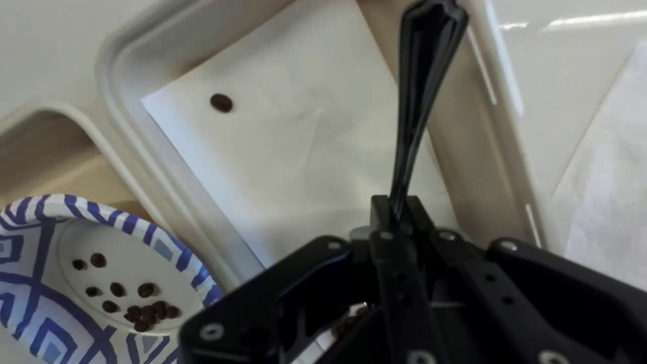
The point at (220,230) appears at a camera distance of 22.6 cm.
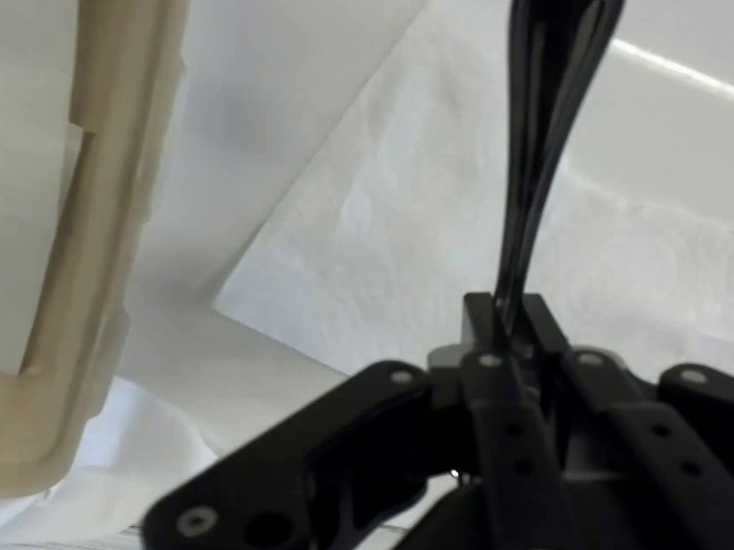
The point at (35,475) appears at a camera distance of 24.1 cm.
